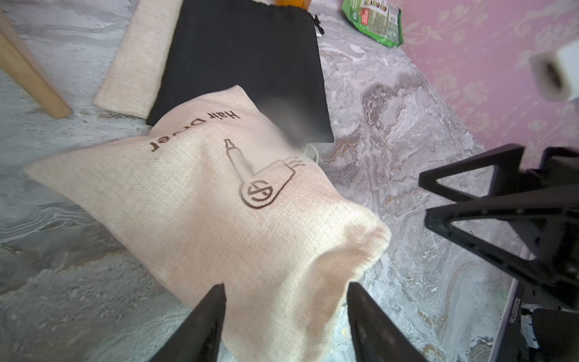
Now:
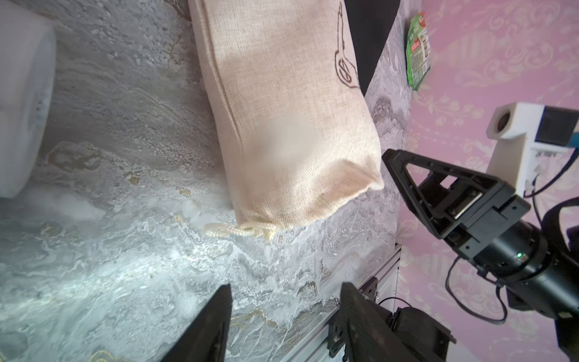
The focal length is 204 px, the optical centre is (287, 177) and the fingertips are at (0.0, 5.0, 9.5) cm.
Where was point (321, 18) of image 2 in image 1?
[212, 178]
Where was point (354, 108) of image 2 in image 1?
[286, 218]
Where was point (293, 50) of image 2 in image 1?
[205, 225]
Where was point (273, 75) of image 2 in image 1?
[201, 260]
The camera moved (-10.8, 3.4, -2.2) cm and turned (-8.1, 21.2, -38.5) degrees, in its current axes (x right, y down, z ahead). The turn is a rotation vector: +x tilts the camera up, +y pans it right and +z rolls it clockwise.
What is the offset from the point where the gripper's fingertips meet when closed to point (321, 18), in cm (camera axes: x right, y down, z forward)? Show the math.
Match in image 1: (212, 178)
Lens distortion: small
Without the rotation = (212, 178) rotated by (8.1, -21.2, 38.5) degrees = (143, 59)
Disparity in x = 143 − 321 = -178 px
Pixels from centre = 143 − 287 = -144 px
Depth = (focal length × move right − pixels from centre × move ahead) / disparity = (204 × (-10.8) − (-144) × (-2.2)) / (-178) = (-2203.2 − 316.8) / (-178) = -2520 / (-178) = 14.2 cm
Right of the camera ≈ 2.4 cm
Down from the camera ≈ -10.4 cm
Offset = (right, down, depth) − fingertips = (2.4, -10.4, 14.2) − (0.0, 5.0, 9.5) = (2.4, -15.4, 4.7) cm
Between the fingers? no
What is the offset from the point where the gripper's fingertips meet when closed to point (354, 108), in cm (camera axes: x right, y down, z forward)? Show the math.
Match in image 1: (286, 218)
Lens distortion: small
Without the rotation = (286, 218) rotated by (8.1, -21.2, 38.5) degrees = (195, 157)
Disparity in x = 195 − 354 = -159 px
Pixels from centre = 195 − 287 = -92 px
Depth = (focal length × move right − pixels from centre × move ahead) / disparity = (204 × (-10.8) − (-92) × (-2.2)) / (-159) = (-2203.2 − 202.4) / (-159) = -2405.6 / (-159) = 15.1 cm
Right of the camera ≈ 5.0 cm
Down from the camera ≈ -4.8 cm
Offset = (right, down, depth) − fingertips = (5.0, -4.8, 15.1) − (0.0, 5.0, 9.5) = (5.0, -9.8, 5.6) cm
Between the fingers? no
